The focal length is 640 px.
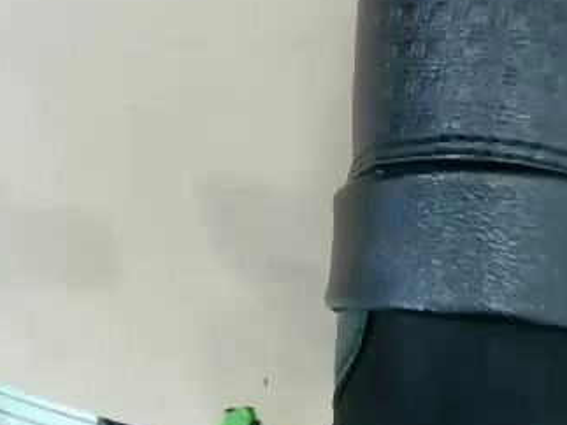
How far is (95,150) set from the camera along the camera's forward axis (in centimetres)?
20.4

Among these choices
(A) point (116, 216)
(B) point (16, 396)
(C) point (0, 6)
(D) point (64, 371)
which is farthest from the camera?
(B) point (16, 396)

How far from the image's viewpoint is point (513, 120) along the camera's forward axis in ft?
0.29

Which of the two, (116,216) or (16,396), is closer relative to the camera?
(116,216)

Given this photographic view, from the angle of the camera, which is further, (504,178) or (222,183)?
(222,183)

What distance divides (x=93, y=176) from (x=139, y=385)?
0.10 metres

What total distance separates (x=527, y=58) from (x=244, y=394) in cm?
18.9

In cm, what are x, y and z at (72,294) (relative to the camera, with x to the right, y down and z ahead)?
(-8.4, 3.0, 24.3)

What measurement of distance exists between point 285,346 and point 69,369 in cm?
11.0

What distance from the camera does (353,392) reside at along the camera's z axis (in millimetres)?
100

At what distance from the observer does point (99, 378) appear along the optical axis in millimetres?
267

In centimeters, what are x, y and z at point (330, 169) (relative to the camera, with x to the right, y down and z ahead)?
(1.3, -1.2, 18.4)

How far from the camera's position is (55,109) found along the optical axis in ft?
0.66

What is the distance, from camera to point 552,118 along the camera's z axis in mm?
87

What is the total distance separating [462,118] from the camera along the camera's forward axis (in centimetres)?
9.1

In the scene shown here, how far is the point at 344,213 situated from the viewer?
0.338ft

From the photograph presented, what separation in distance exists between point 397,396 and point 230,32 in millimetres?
115

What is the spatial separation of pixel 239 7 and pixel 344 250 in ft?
0.30

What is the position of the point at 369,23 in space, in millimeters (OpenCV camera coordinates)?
(15, -34, 110)

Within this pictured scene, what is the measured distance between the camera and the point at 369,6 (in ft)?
0.36

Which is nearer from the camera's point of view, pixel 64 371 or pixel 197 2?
pixel 197 2

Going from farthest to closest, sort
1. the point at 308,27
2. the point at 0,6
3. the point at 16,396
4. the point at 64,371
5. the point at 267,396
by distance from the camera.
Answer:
the point at 16,396 → the point at 64,371 → the point at 267,396 → the point at 0,6 → the point at 308,27
